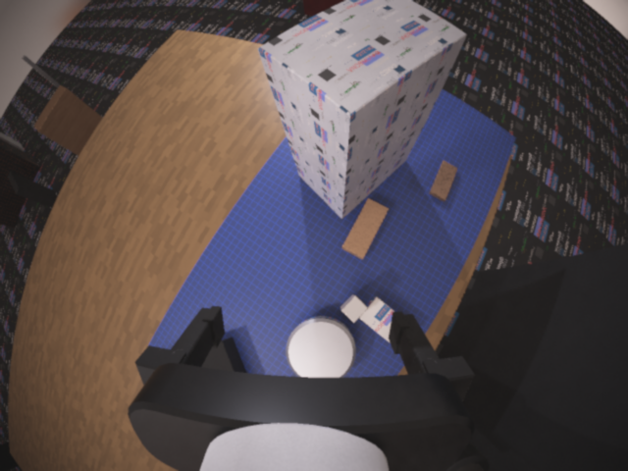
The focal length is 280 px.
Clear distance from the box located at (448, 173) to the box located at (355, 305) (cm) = 17.9 cm
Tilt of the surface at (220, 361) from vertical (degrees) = 90 degrees
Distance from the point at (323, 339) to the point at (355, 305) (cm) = 5.9 cm
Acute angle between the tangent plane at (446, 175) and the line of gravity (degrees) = 90 degrees
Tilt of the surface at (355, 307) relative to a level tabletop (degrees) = 0 degrees
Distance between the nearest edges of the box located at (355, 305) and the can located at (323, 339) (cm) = 1.3 cm
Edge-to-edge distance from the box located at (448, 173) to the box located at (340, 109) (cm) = 5.0 cm
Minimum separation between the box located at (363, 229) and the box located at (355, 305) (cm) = 4.8 cm
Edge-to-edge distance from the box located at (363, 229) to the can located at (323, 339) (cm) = 8.5 cm
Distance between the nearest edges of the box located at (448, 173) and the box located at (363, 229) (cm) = 7.0 cm
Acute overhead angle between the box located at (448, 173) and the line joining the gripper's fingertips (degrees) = 62 degrees
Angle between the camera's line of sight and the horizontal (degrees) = 78 degrees
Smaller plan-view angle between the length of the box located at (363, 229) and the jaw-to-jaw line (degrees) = 62 degrees
